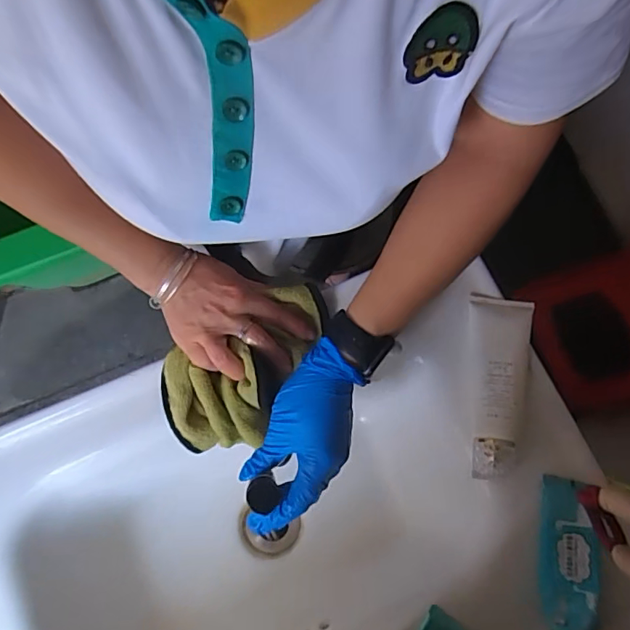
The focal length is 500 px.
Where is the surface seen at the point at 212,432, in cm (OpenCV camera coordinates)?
(-9.0, 10.3, 44.0)

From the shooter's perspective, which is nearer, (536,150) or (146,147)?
(146,147)

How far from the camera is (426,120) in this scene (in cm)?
28.2

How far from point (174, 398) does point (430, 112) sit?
307 mm

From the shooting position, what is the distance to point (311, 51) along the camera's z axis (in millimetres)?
232

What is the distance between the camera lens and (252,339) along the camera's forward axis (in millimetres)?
429

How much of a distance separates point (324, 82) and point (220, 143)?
0.07 m

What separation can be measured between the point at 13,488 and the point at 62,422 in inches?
2.63

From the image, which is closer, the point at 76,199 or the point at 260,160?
the point at 260,160

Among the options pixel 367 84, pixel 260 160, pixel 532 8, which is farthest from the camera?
pixel 260 160

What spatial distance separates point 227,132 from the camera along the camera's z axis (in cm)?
26.6

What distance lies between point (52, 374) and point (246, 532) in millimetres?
937

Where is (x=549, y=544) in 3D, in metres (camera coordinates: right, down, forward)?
(0.203, 0.199, 0.435)

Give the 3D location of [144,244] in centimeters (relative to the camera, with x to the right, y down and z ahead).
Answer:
(-14.4, -6.0, 42.3)

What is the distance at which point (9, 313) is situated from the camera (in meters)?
1.29

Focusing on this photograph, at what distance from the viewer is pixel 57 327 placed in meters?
1.29

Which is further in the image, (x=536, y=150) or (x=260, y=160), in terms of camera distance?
(x=536, y=150)

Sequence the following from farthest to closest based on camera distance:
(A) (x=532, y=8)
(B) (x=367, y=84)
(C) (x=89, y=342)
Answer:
(C) (x=89, y=342)
(B) (x=367, y=84)
(A) (x=532, y=8)

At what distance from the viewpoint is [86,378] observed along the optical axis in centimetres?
127.4

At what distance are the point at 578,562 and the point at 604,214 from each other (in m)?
1.16

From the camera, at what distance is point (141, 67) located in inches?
9.01

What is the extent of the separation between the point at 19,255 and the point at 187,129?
31.58 inches

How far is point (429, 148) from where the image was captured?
29.7 centimetres
